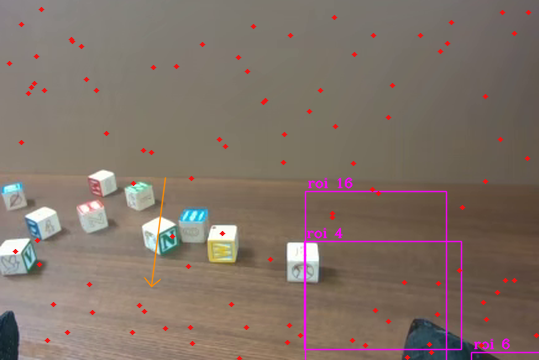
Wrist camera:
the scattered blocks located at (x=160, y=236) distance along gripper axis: 326 mm
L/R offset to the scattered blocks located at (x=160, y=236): left 61 mm
